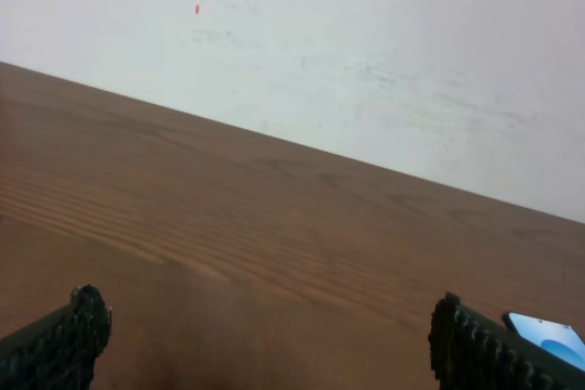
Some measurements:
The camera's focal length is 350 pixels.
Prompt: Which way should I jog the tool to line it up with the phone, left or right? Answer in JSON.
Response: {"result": "right"}

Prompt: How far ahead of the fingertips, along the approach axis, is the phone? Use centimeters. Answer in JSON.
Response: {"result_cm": 18.2}

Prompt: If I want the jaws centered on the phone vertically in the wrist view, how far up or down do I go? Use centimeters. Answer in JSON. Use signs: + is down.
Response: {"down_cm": 20.9}

